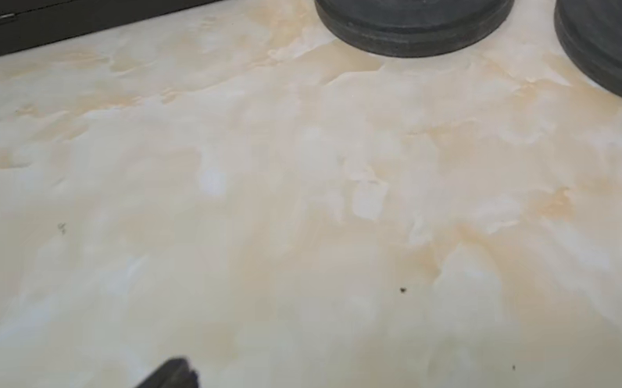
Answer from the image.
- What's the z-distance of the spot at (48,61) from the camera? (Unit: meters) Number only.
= 0.301
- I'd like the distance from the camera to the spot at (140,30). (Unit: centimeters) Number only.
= 30.3
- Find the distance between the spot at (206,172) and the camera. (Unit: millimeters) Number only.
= 243
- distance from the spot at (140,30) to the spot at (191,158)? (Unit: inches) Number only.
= 3.7
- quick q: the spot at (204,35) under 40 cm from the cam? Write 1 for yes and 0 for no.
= 1
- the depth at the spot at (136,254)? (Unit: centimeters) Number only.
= 22.9
